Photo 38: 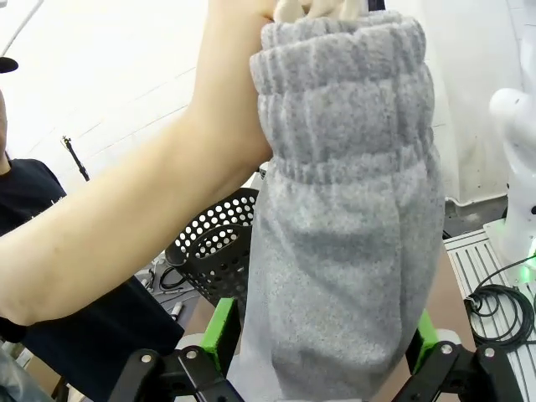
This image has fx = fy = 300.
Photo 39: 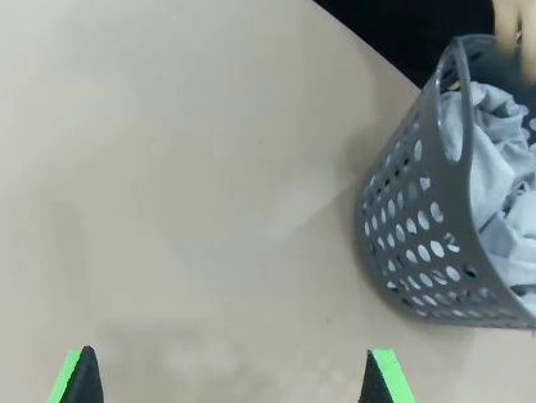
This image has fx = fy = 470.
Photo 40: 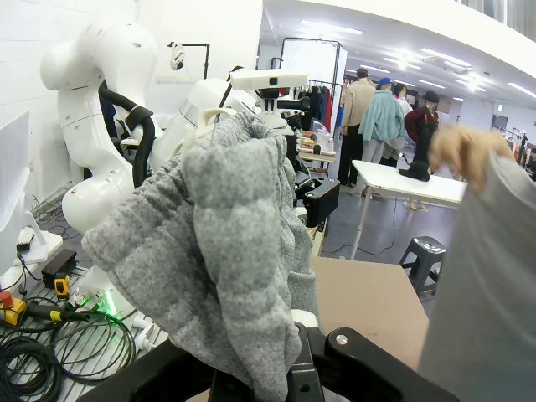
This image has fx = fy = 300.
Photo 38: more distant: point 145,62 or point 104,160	Point 104,160
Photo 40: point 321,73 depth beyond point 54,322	3.73 metres
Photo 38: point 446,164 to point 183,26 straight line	1.74 metres
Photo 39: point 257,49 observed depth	0.52 metres
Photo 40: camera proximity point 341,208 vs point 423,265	Point 423,265
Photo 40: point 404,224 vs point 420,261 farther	Point 404,224
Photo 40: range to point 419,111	3.51 metres
